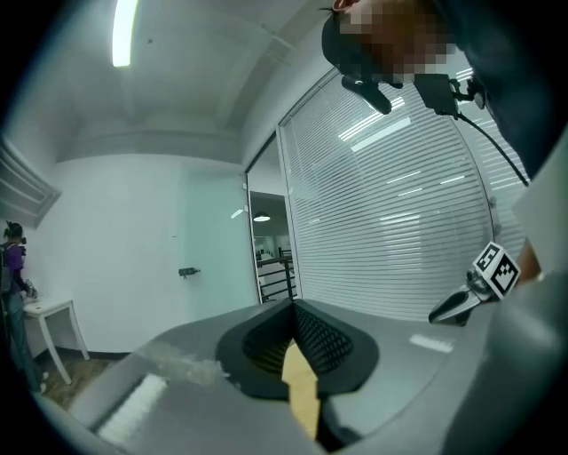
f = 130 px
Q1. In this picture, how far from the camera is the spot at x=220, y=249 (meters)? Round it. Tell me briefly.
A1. Its depth is about 1.5 m.

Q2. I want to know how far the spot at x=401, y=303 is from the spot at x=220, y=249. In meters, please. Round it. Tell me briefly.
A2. roughly 1.6 m

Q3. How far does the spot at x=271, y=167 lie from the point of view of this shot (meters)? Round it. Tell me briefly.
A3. The spot at x=271, y=167 sits about 2.3 m away.

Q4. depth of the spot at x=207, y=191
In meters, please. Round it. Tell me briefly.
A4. 1.5 m or so.

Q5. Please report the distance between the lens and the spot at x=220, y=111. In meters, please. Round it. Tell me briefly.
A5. Around 1.5 m.

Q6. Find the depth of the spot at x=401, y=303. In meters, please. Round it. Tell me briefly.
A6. Close to 0.5 m.

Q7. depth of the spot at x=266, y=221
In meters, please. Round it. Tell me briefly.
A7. The depth is 2.3 m.

